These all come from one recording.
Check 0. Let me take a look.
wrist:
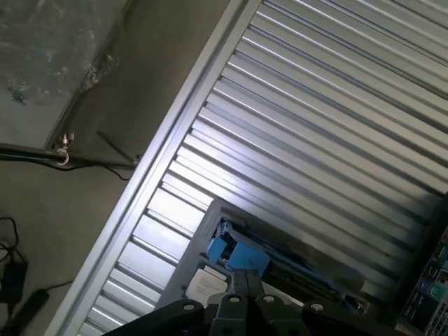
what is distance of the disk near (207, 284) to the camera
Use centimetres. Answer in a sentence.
The camera's distance to the disk near (207, 284) comes out to 32.7 centimeters.
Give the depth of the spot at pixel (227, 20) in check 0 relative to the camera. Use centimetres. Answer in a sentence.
The depth of the spot at pixel (227, 20) in check 0 is 36.8 centimeters.
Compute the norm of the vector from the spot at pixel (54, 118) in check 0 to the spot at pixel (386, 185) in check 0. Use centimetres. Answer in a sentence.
The 3D distance between the spot at pixel (54, 118) in check 0 and the spot at pixel (386, 185) in check 0 comes to 116.8 centimeters.
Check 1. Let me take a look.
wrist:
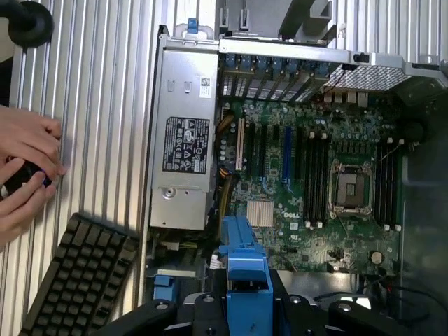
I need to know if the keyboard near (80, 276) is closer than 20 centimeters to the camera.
No.
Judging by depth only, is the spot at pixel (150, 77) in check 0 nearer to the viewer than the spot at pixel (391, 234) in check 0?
No.
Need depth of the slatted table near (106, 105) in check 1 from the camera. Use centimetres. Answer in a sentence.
The z-distance from the camera to the slatted table near (106, 105) in check 1 is 48.0 centimeters.
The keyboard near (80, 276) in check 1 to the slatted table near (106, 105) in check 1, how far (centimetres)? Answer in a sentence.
The keyboard near (80, 276) in check 1 and the slatted table near (106, 105) in check 1 sit about 28.8 centimeters from each other.
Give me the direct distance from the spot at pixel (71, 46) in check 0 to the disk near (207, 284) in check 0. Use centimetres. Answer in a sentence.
A string stretched from the spot at pixel (71, 46) in check 0 to the disk near (207, 284) in check 0 would measure 108.8 centimeters.
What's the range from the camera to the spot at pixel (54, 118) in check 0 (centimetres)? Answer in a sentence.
Looking through the camera, the spot at pixel (54, 118) in check 0 is about 108.3 centimeters away.
